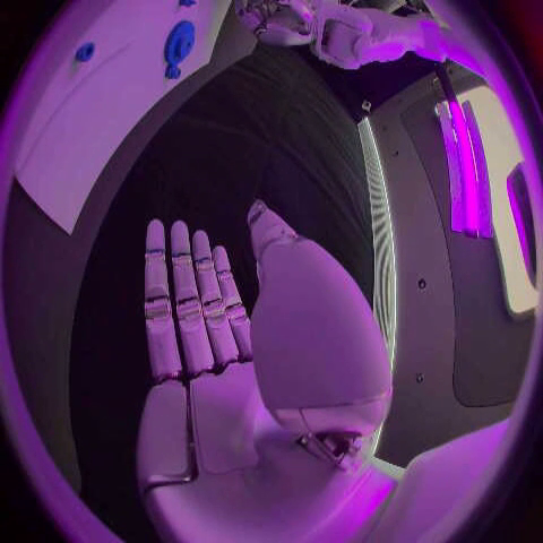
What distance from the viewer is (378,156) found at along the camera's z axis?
142.4cm
